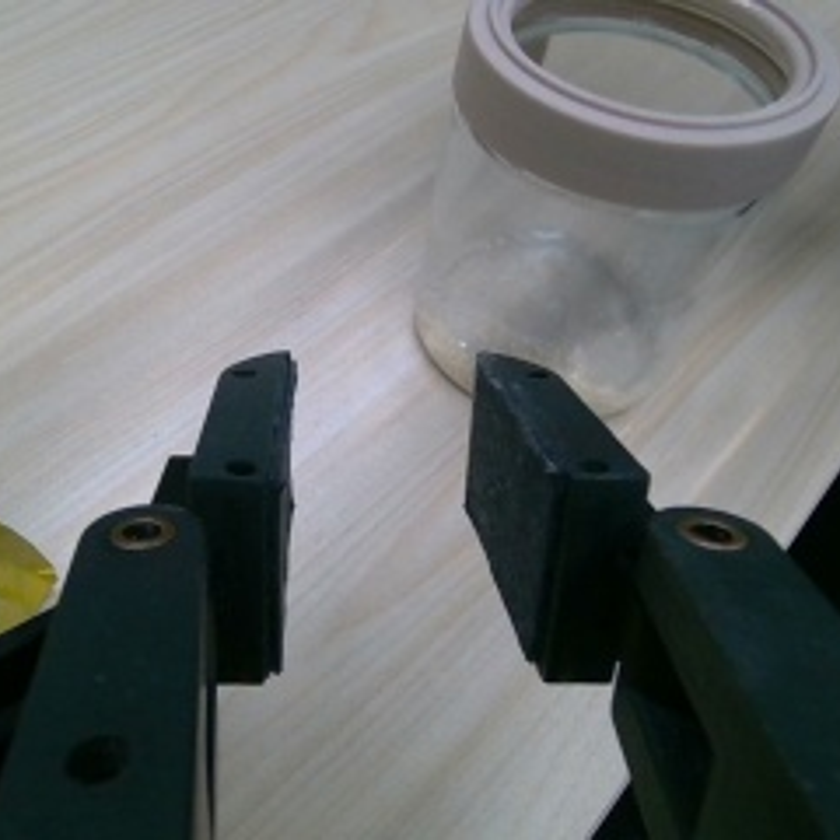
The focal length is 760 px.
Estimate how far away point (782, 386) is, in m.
0.23
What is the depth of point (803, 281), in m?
0.26
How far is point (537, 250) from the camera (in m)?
0.19
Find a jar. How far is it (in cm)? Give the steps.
Location: (694, 82)
Edges: (442, 166), (742, 216)
Size in pixels = √((742 - 442)² + (216 - 166)²) = 304 px
Actual size ≈ 7.4 cm
Depth = focal length × actual size / size in pixels = 760 × 7.4 / 304 = 18.5 cm
